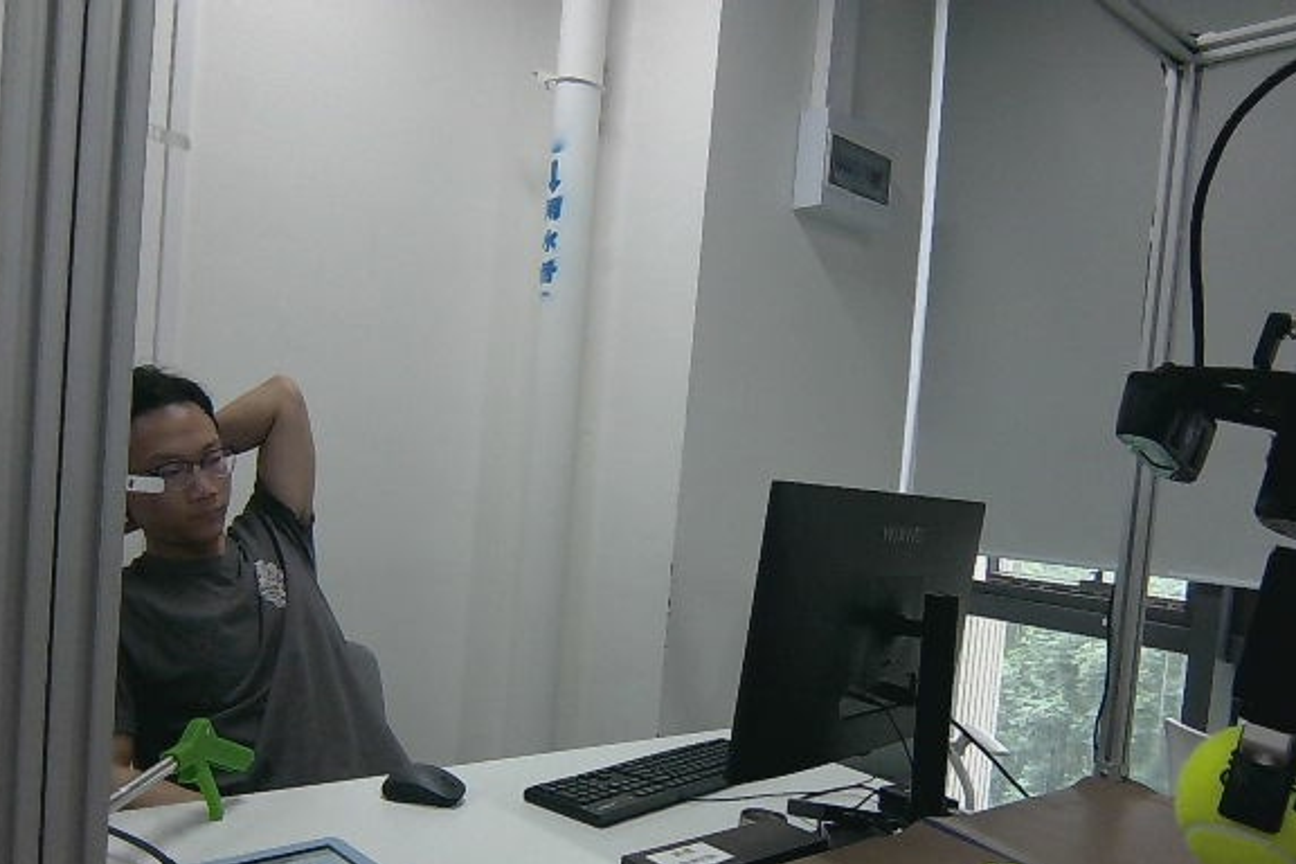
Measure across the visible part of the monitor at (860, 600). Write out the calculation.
Physical size: about 31.4 cm
Edge pixels: (837, 758), (877, 491)
Size in the image = sqrt((877 - 837)^2 + (758 - 491)^2) = 270 px
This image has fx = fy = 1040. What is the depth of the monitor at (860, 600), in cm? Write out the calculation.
Depth = focal length * physical size / size in the image = 1040 * 31.4 / 270 = 120.9 cm
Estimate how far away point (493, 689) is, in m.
2.813
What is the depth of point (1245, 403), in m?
0.432
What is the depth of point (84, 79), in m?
0.509
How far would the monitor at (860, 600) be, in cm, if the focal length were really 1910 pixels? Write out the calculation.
Depth = focal length * physical size / size in the image = 1910 * 31.4 / 270 = 222.1 cm
